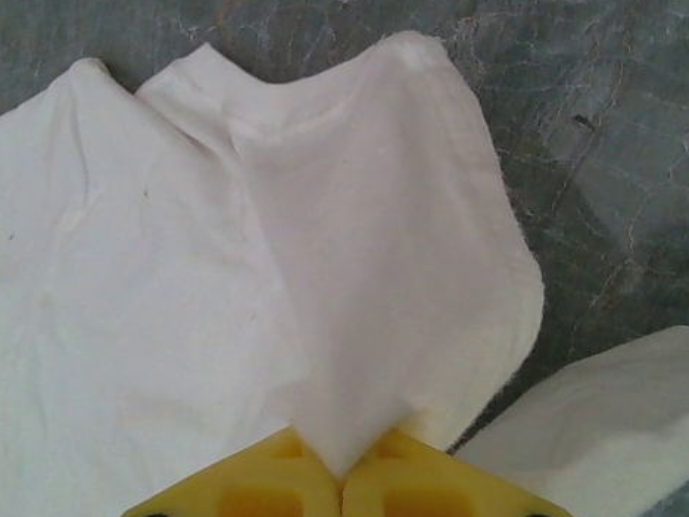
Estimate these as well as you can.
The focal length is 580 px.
Q1. how far away is point (228, 261) from the camera in this shot
Answer in centimeters.
A1. 29.0 centimetres

Q2. Tell me how far into the scene point (155, 220) sits, measured from the camera. Answer in centimeters.
A2. 32.0 centimetres

Q3. Give the depth of point (404, 472) relative to the camera. Answer in centimeters.
A3. 7.5 centimetres

Q4. Would you say point (306, 173) or point (8, 399) is farther from the camera?
A4. point (8, 399)

Q5. Distance of point (292, 69) from the lens? Answer in centimeters.
A5. 29.6 centimetres

